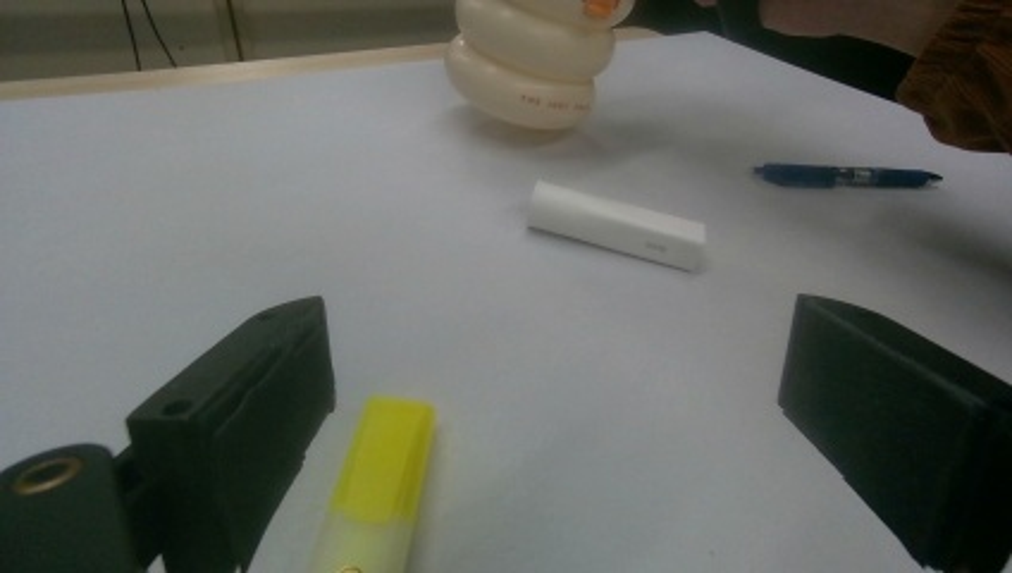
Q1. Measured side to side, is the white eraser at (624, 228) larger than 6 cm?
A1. Nope.

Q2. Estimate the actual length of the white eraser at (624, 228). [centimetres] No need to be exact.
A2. 9

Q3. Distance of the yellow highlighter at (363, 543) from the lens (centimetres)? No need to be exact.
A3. 13

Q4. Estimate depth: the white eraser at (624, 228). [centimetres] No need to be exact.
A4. 26

